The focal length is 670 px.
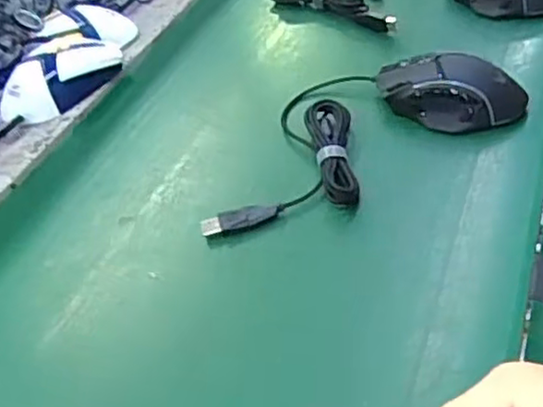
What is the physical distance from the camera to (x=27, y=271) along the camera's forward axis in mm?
481

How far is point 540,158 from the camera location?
475mm

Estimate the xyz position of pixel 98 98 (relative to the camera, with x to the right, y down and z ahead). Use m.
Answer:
(-0.152, -0.094, 0.631)

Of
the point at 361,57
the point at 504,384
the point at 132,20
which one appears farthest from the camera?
the point at 132,20

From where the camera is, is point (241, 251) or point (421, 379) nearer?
point (421, 379)

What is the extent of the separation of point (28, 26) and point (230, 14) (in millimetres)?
188

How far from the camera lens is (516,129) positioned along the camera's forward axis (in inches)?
19.61

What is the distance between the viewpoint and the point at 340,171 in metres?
0.48

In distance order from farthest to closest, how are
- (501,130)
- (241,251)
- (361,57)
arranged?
(361,57)
(501,130)
(241,251)

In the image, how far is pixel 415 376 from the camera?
0.37 meters

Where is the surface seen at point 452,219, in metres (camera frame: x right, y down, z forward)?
(0.121, 0.010, 0.438)

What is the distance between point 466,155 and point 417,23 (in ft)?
0.68

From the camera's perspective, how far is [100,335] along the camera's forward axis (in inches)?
16.72

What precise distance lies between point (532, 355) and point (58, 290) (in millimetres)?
301

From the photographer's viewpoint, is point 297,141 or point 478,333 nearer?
point 478,333

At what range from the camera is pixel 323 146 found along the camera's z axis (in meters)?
0.50

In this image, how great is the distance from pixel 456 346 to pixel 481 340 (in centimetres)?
1.5

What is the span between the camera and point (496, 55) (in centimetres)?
60.1

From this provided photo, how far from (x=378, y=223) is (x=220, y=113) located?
8.32 inches

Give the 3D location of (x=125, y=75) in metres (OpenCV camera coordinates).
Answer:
(-0.133, -0.119, 0.653)

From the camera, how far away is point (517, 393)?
22.7cm

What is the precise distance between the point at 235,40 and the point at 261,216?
10.84 inches

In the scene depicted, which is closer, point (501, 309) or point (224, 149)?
point (501, 309)
